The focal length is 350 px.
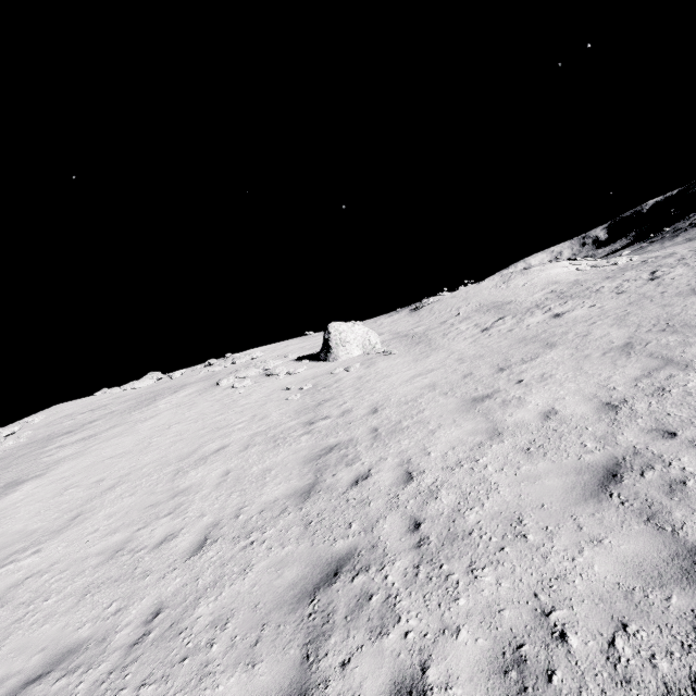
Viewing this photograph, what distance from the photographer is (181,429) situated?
14.3m

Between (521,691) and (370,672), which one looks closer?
(521,691)

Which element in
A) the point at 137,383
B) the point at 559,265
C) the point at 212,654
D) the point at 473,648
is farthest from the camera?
the point at 559,265

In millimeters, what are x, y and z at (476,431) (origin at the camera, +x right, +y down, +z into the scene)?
(2798, 1806, 7555)

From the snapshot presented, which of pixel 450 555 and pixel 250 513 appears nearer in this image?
pixel 450 555

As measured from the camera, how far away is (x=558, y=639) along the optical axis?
3.12 metres

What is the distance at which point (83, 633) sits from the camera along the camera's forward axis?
5297 mm

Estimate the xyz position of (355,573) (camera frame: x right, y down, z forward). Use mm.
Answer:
(96, 3067, 4730)

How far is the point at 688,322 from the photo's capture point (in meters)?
9.45

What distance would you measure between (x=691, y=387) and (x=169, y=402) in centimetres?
2064

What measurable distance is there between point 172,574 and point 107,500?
527 cm

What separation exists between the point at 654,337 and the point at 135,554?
13.3 m

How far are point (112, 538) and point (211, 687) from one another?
5529mm

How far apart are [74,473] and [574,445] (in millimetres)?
15503

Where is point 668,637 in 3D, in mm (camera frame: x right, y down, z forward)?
(2624, 2375, 2852)

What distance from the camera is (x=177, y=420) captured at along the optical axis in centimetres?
1557

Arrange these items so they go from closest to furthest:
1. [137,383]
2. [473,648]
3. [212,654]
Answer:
[473,648], [212,654], [137,383]

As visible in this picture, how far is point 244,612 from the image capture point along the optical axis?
4684 mm

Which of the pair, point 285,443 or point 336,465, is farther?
point 285,443

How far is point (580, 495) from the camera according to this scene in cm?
474

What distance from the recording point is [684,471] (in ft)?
14.8

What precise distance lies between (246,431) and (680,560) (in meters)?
11.2

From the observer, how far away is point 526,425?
7098mm
